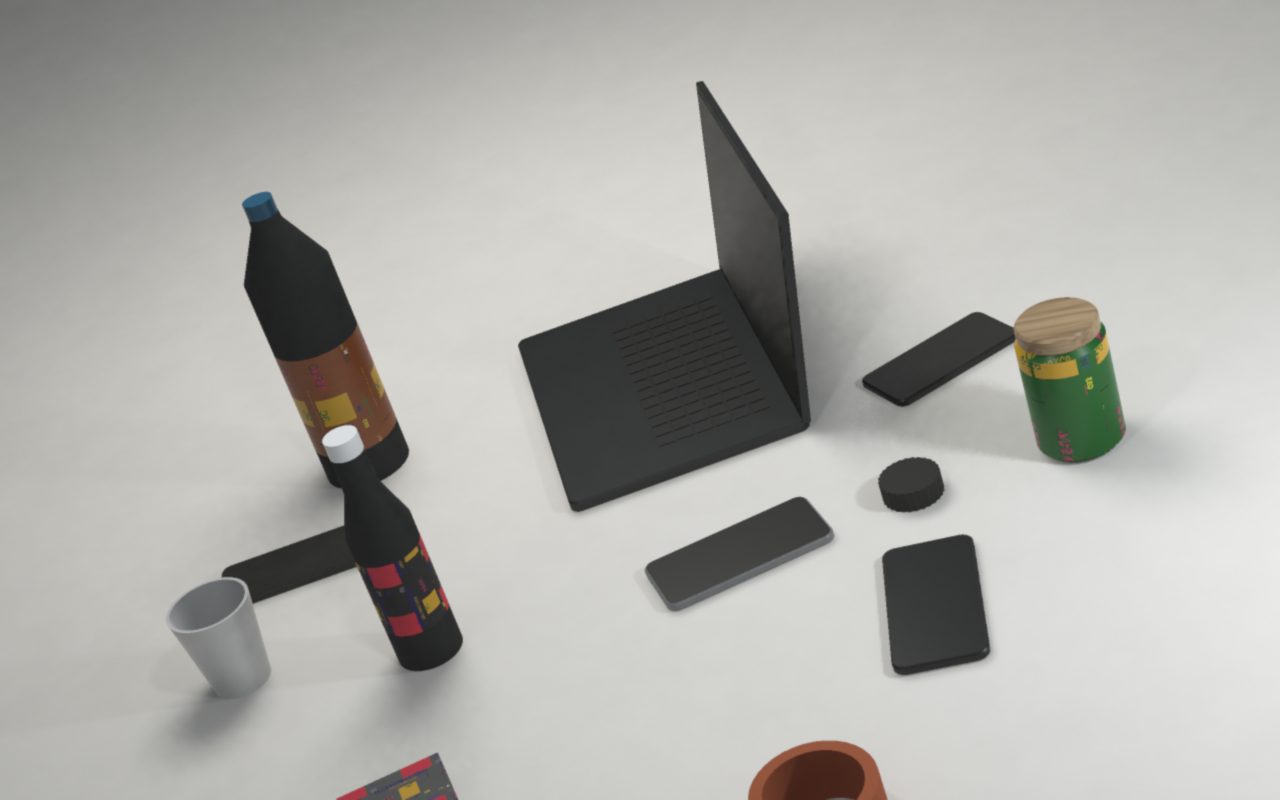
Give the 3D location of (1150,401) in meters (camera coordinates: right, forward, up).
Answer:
(0.450, 1.931, -0.001)

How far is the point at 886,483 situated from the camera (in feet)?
6.25

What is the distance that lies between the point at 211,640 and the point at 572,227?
830 mm

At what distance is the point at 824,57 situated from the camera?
2.77 m

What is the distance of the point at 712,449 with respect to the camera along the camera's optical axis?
204.7 cm

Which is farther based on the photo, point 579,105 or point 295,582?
point 579,105

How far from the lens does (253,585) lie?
208.4 cm

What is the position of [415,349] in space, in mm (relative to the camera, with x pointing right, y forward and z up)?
(-248, 2416, 56)

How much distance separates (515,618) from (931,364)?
46.8 centimetres

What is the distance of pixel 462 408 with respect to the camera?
2.27 metres

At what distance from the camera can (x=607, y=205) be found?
8.482ft

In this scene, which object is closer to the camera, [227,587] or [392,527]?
[392,527]

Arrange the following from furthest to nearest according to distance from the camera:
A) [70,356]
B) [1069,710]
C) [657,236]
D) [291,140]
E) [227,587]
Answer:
[291,140], [70,356], [657,236], [227,587], [1069,710]

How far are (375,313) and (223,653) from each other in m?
0.69

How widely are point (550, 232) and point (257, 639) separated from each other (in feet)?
2.58

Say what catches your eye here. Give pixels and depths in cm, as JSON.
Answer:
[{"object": "phone", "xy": [934, 605], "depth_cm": 176.3}]

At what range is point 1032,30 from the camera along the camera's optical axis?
2657mm

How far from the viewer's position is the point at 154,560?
2193 millimetres
